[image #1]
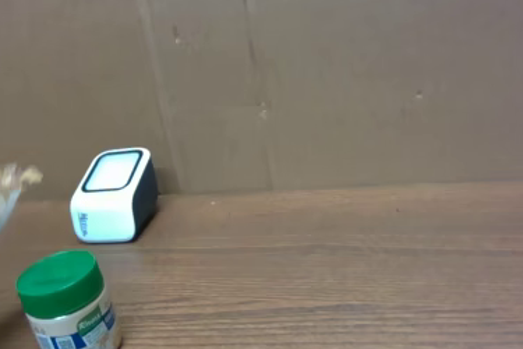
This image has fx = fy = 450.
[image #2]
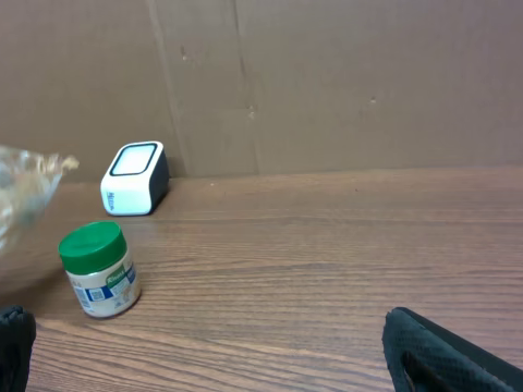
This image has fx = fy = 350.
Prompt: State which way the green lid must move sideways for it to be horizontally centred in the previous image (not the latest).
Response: right

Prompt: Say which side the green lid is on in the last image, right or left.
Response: left

